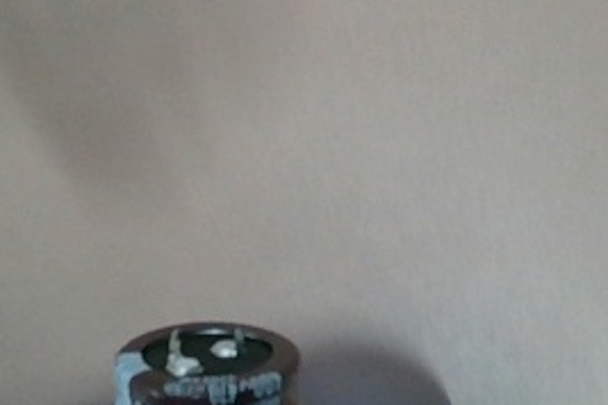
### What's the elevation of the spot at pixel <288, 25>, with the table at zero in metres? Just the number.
0.000

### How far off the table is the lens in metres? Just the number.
0.248

